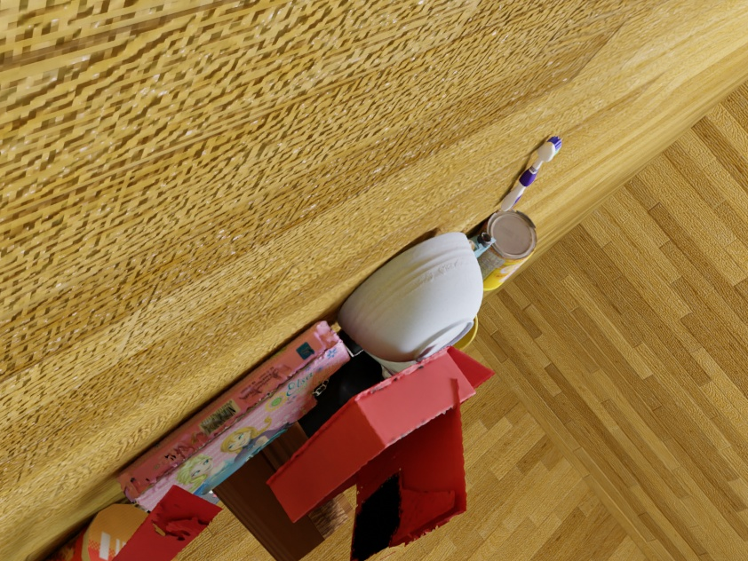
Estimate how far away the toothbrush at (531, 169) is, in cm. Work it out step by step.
Edge pixels: (558, 137), (498, 211)
Physical size across the line of sight ≈ 9.7 cm
Size in pixels = √((558 − 498)² + (211 − 137)²) = 95 px
Focal length ≈ 820 px
Distance from the camera = focal length × physical size / size in pixels = 820 × 9.7 / 95 = 83.7 cm
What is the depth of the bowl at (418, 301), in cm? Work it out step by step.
Edge pixels: (341, 328), (477, 259)
Physical size across the line of sight ≈ 14.6 cm
Size in pixels = √((477 − 341)² + (328 − 259)²) = 153 px
Distance from the camera = focal length × physical size / size in pixels = 820 × 14.6 / 153 = 78.2 cm
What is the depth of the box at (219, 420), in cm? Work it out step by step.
Edge pixels: (137, 504), (342, 345)
Physical size across the line of sight ≈ 23.4 cm
Size in pixels = √((342 − 137)² + (504 − 345)²) = 259 px
Distance from the camera = focal length × physical size / size in pixels = 820 × 23.4 / 259 = 74.1 cm
